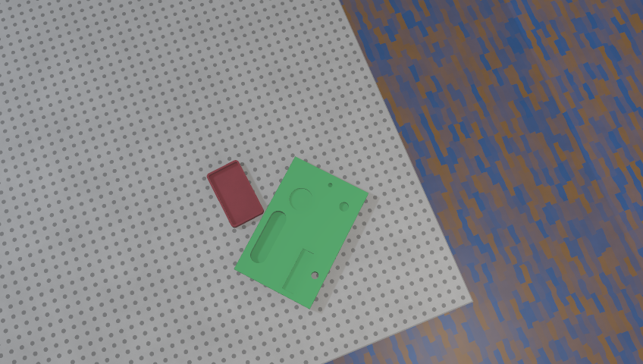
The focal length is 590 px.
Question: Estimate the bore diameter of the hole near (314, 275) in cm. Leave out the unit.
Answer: 1.1

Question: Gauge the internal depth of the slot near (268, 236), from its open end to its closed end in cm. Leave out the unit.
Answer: 1.2

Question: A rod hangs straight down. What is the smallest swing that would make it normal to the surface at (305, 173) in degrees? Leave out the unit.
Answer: 0

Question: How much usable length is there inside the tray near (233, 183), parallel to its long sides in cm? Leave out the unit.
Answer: 9.1

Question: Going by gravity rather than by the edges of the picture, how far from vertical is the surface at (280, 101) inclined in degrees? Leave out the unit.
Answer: 90

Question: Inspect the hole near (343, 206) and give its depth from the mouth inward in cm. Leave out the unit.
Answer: 0.5

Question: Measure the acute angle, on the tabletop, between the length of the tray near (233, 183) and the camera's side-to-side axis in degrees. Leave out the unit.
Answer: 62

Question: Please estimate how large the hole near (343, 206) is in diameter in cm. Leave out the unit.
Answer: 1.5

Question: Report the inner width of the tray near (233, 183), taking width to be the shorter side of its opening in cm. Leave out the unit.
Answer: 5.0

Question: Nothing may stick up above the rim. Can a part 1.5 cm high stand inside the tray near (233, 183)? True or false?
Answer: False

